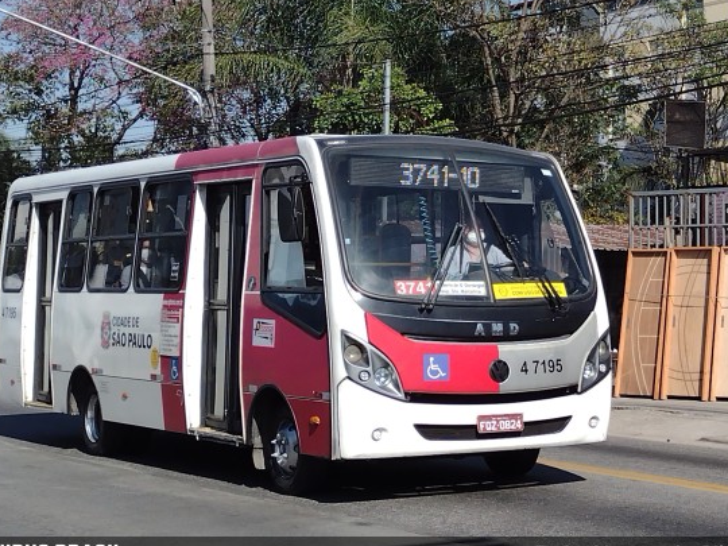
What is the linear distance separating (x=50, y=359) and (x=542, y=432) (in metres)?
6.62

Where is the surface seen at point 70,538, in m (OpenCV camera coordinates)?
(-2.02, 1.83, 9.08)

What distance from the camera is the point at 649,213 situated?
21.0 meters

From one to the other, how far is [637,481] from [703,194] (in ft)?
32.0

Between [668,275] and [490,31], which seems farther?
[490,31]

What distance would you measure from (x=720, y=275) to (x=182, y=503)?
11212 millimetres

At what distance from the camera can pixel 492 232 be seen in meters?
10.4

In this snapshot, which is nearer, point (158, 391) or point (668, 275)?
point (158, 391)

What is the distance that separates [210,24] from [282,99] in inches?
231

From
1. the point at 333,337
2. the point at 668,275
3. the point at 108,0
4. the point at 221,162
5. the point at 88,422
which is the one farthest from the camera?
the point at 108,0

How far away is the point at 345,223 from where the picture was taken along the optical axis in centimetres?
1010

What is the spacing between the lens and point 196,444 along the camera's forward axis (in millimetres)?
14818

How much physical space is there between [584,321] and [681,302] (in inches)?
381

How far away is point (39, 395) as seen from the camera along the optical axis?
1514cm

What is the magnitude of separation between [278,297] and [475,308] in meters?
1.66

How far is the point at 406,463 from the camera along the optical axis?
41.8ft

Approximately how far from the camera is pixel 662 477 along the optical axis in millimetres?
11729

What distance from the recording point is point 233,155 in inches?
454

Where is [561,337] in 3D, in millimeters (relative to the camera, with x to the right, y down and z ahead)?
(1546, 506, 10359)

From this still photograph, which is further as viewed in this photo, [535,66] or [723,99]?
[723,99]

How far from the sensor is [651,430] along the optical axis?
53.6 feet

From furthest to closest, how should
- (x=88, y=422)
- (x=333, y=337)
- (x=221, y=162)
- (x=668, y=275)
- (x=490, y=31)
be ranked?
(x=490, y=31) > (x=668, y=275) > (x=88, y=422) > (x=221, y=162) > (x=333, y=337)

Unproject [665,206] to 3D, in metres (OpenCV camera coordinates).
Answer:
(4.71, -1.03, 20.69)
